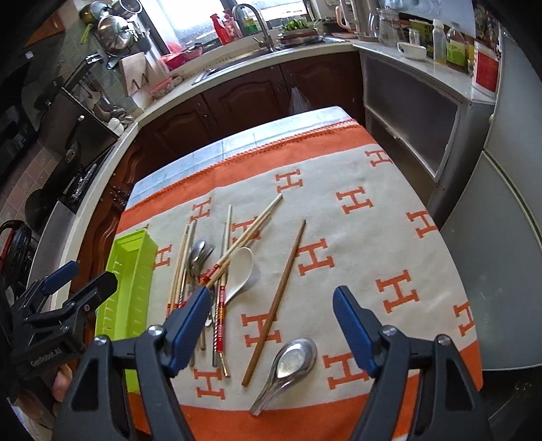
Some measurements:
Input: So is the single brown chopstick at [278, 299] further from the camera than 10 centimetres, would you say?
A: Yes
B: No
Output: A
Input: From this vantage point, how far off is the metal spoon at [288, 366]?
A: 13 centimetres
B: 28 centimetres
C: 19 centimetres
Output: C
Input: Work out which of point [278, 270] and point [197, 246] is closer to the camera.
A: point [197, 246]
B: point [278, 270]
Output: B
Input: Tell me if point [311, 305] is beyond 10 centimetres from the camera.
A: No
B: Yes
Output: B
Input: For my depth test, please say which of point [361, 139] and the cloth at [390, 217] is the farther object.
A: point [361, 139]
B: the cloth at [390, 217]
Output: A
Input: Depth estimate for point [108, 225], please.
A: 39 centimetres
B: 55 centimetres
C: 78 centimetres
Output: B
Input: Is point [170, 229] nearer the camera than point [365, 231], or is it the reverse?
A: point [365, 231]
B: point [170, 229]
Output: A
